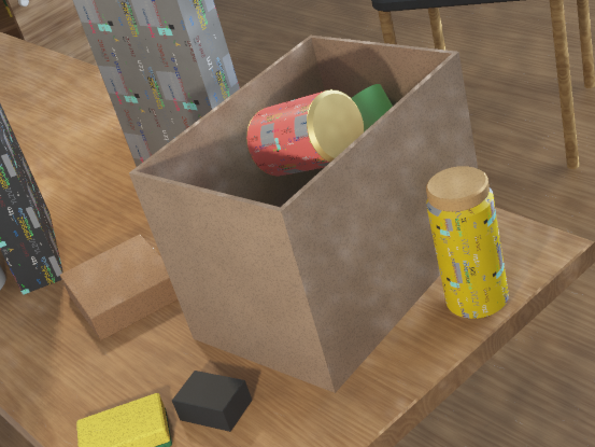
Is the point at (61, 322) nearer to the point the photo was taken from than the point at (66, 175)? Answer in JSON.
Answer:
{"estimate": true}
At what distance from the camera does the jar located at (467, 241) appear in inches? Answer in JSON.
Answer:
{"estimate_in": 38.7}
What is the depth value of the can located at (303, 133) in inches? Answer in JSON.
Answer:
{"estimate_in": 39.1}
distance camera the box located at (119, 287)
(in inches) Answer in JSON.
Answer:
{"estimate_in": 46.6}
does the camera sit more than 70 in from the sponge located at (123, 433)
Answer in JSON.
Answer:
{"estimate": false}
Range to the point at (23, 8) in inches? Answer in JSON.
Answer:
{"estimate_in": 107.2}
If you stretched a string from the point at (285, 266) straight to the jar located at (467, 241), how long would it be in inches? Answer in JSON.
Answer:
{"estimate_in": 7.2}
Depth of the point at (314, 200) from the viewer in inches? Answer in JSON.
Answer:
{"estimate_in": 36.1}
